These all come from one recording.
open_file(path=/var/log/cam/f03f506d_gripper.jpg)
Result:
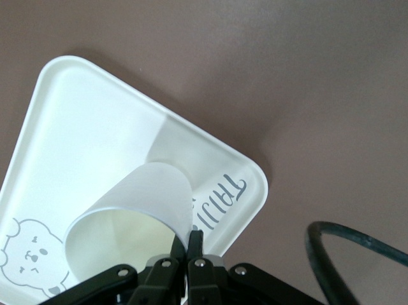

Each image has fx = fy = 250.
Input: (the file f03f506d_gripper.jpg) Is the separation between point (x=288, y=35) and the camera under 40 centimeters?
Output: yep
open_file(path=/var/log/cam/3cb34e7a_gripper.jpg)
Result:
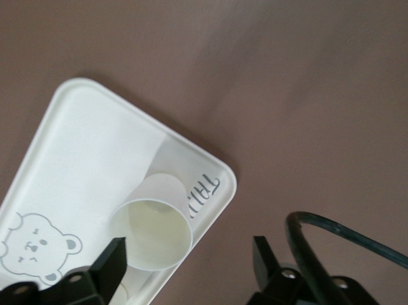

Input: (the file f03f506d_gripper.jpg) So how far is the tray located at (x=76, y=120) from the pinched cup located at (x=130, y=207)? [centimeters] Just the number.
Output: 13.1
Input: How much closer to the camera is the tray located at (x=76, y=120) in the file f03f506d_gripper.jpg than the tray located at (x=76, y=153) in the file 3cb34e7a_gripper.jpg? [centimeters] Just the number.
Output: 5.5
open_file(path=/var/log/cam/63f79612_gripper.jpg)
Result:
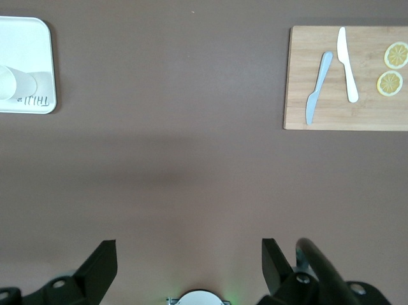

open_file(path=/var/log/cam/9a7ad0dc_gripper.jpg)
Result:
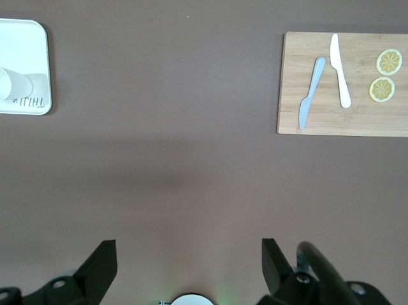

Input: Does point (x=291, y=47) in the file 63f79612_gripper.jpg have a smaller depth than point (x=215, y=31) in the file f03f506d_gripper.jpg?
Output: nope
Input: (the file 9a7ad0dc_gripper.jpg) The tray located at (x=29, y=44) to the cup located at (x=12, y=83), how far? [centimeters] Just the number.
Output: 12.3
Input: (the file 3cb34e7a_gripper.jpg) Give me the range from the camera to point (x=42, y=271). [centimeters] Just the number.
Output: 32.9
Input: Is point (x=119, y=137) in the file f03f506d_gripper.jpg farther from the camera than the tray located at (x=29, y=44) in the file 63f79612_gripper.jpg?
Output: nope
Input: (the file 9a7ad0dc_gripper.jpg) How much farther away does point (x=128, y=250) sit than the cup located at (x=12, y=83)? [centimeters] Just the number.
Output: 15.8
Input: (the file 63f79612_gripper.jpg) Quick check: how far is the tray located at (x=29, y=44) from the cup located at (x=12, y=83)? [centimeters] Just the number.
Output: 12.3
